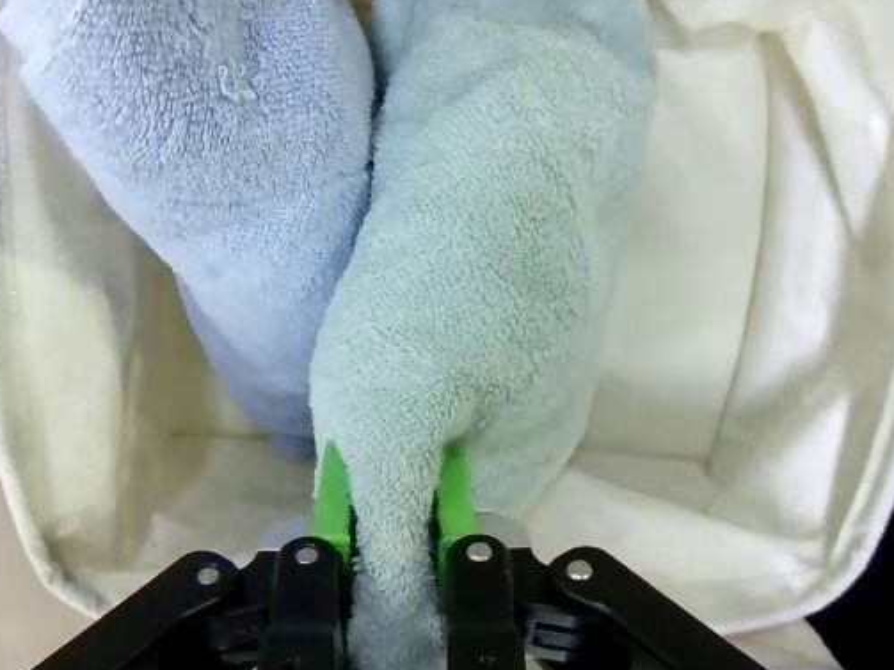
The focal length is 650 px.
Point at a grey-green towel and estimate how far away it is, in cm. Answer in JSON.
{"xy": [498, 279], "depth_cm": 13.6}
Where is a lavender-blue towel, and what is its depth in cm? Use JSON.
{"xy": [207, 118], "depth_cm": 13.4}
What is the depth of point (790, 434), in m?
0.217
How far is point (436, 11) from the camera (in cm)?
15.7
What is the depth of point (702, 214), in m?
0.249
